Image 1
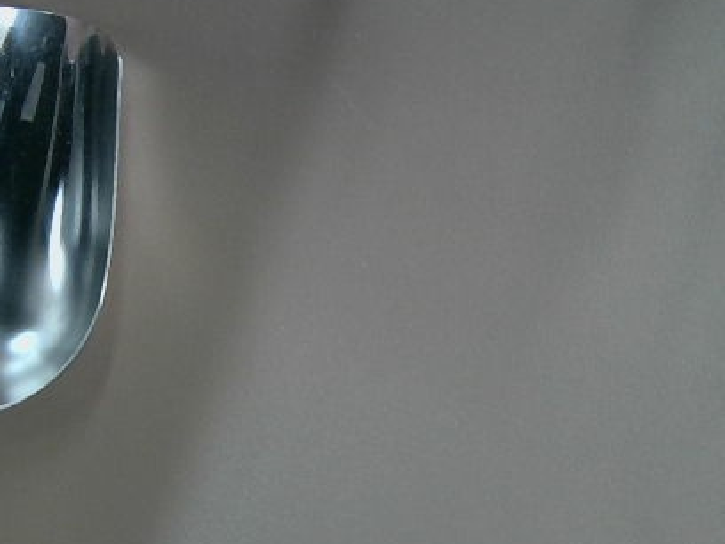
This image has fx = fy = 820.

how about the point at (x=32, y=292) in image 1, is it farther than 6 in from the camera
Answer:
Yes
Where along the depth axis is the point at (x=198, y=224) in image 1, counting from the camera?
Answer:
12.1 in
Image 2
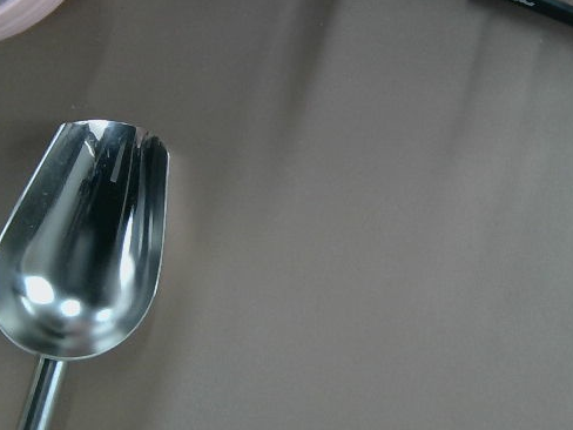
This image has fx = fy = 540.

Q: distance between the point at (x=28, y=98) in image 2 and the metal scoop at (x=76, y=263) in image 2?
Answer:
4.5 in
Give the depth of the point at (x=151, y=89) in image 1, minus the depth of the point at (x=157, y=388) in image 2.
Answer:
-2.2 in
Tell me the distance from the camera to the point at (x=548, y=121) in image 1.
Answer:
12.0 in
